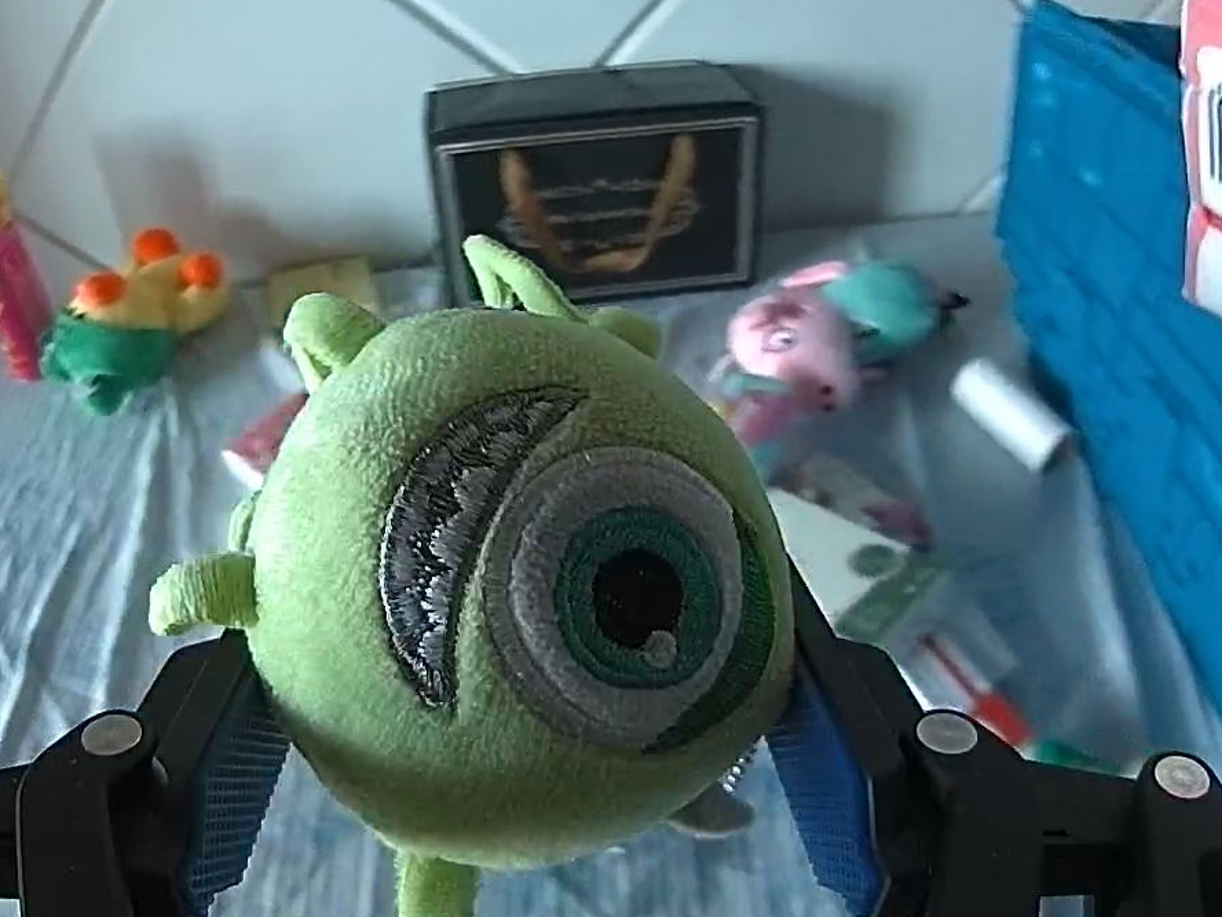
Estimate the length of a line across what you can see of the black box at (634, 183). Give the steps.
Physical size ≈ 26.7 cm
Edge pixels: (434, 198), (759, 174)
Size in the image = √((759 - 434)² + (198 - 174)²) = 326 px
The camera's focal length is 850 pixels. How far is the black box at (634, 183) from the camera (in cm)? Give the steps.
Distance from the camera = focal length · physical size / size in the image = 850 · 26.7 / 326 = 69.6 cm
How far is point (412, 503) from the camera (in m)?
0.074
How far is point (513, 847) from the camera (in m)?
0.074
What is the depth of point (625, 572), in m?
0.077
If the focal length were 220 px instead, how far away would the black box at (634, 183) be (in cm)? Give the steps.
Distance from the camera = focal length · physical size / size in the image = 220 · 26.7 / 326 = 18.0 cm
